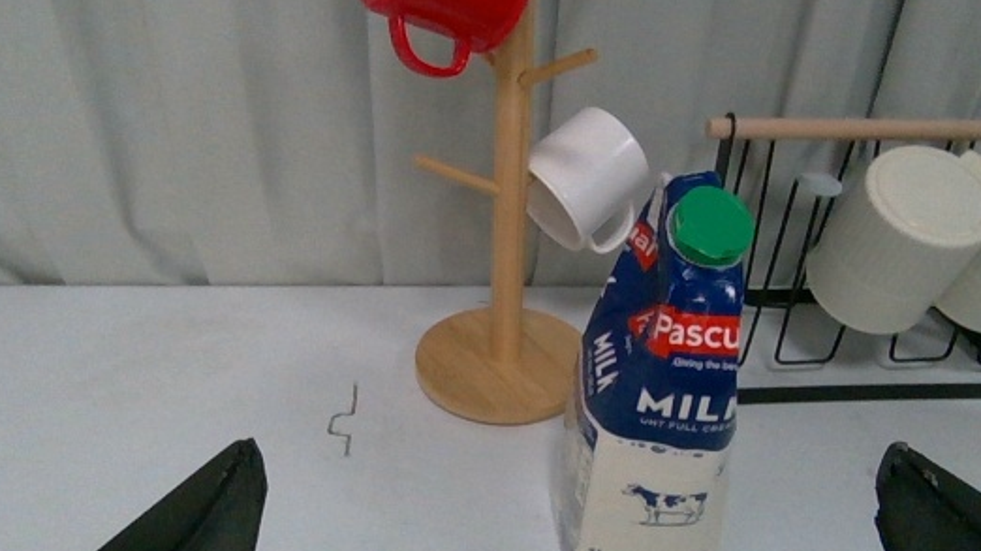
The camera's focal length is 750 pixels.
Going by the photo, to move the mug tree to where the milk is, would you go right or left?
Right
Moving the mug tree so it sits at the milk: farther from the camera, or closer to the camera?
Closer
